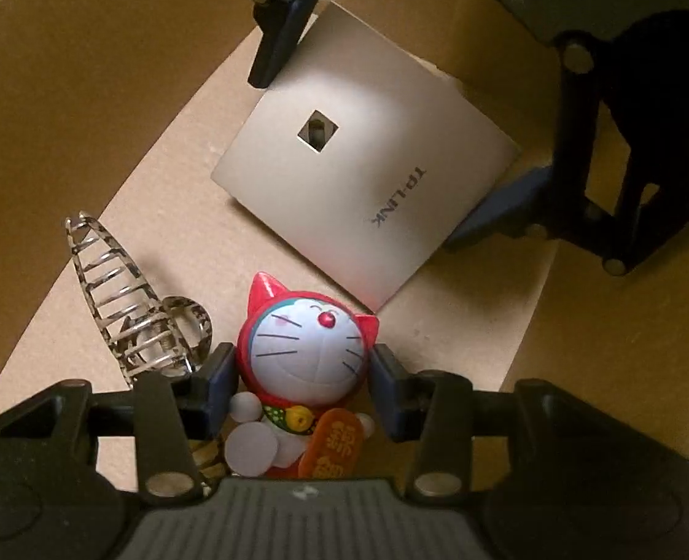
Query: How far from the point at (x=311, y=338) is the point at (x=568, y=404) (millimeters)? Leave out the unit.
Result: 77
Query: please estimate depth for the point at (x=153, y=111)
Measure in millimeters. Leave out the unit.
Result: 189
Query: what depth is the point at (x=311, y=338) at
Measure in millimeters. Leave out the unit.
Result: 136
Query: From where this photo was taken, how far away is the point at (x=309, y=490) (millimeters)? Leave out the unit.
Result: 63
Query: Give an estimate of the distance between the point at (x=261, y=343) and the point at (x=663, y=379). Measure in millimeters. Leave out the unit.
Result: 116
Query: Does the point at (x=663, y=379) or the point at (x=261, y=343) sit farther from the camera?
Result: point at (x=261, y=343)
